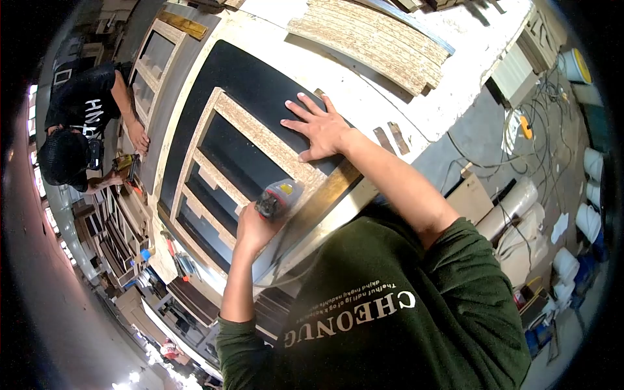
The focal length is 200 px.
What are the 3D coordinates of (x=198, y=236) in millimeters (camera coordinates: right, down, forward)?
(-435, 140, 655)

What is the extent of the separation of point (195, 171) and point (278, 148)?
0.32 meters

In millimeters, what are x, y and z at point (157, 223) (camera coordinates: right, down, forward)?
(-808, 124, 797)

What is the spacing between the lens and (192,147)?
1.645 feet

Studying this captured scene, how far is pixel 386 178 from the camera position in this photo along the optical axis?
270 millimetres

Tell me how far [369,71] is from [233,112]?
1.067 ft

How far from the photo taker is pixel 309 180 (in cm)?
42.7

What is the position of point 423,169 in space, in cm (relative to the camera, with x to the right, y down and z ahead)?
(71.1, -19.1, 114.2)

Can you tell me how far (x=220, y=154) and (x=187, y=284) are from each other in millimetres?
785

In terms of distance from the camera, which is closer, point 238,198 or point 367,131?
point 367,131

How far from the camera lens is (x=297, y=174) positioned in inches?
17.00

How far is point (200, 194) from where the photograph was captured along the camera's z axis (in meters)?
0.56

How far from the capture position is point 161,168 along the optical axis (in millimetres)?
646

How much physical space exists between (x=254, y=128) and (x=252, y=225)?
0.750ft

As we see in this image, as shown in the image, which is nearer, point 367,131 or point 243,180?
point 367,131

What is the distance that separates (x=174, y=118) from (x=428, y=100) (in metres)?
0.77

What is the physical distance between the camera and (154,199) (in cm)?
73.5

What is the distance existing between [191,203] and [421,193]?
0.66 meters

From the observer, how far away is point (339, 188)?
41.9cm

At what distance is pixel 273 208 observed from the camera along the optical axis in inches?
11.86

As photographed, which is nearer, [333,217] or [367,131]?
[367,131]
